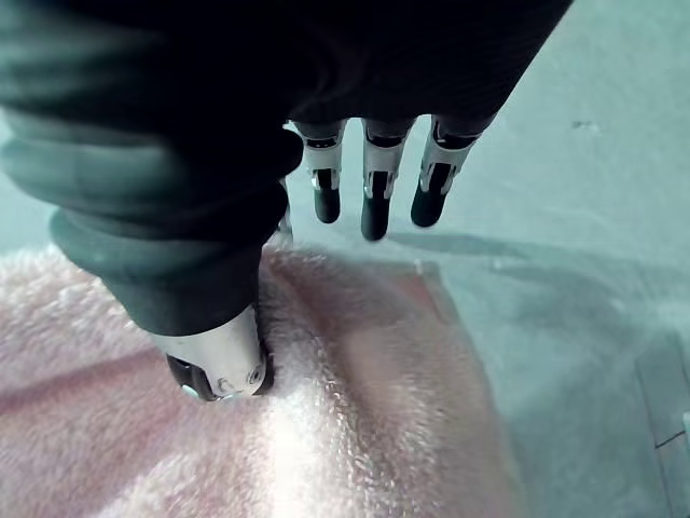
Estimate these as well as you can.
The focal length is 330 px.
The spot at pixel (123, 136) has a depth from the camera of 3.9 cm.
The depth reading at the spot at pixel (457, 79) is 6.3 cm.
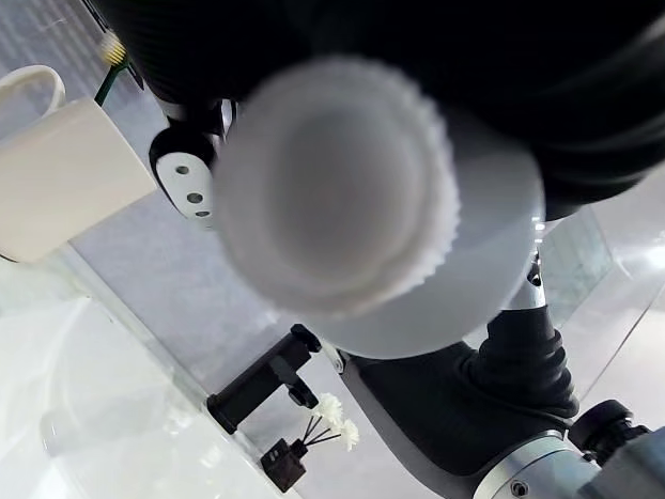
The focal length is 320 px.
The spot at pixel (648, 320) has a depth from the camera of 82.1 cm.
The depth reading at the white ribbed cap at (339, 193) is 5.7 cm.
